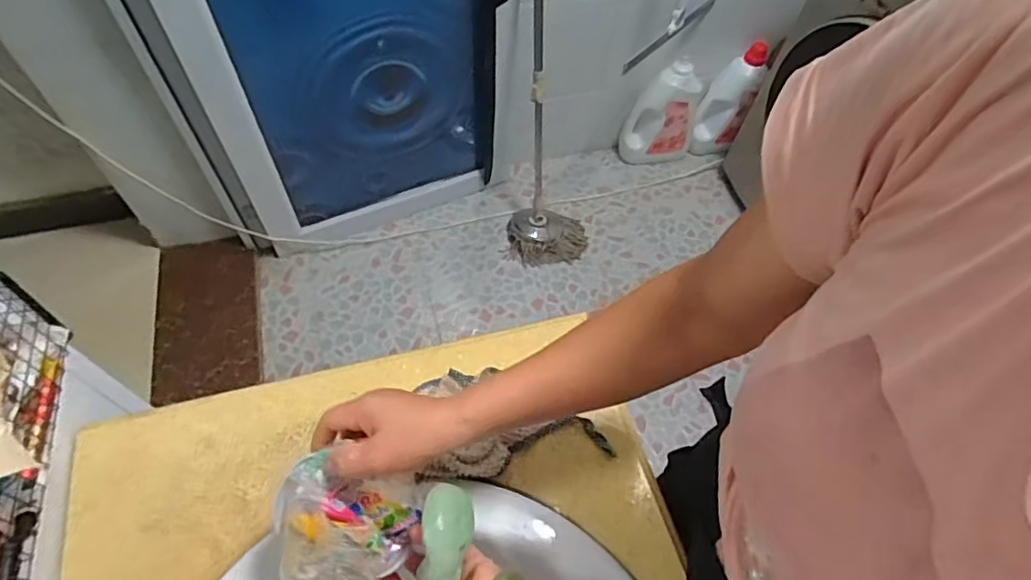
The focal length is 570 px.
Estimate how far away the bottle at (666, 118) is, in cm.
178.1
